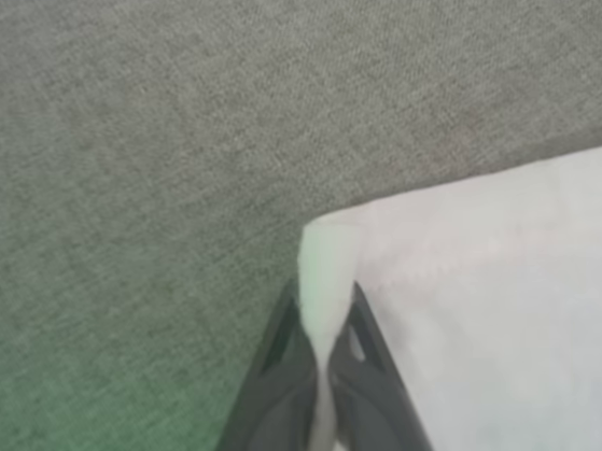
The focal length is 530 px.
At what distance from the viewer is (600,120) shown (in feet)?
0.44

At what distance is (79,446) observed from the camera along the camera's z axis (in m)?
0.10

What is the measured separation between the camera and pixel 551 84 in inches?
5.08

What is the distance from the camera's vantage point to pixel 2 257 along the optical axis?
0.10m

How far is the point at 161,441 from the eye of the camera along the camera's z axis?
103 mm
